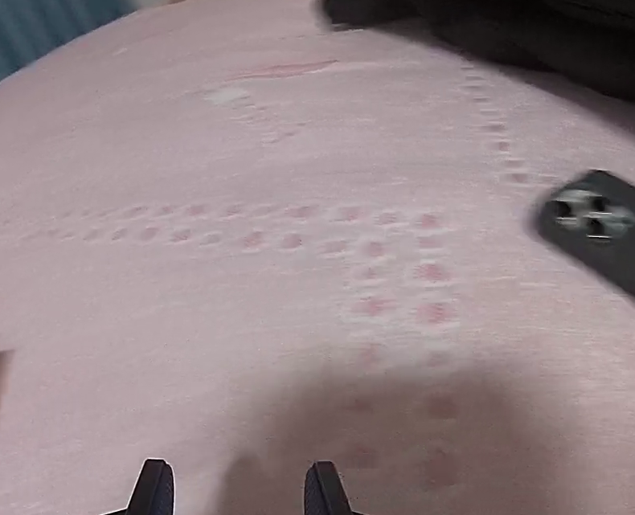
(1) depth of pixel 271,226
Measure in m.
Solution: About 0.313 m.
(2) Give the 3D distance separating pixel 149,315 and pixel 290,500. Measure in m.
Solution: The distance is about 0.147 m.
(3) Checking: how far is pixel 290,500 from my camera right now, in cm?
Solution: It's 16.9 cm away.
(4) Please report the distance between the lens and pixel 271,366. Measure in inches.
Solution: Approximately 8.8 in.
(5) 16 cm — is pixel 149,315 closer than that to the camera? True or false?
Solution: False.
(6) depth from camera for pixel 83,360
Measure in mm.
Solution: It's 255 mm away.
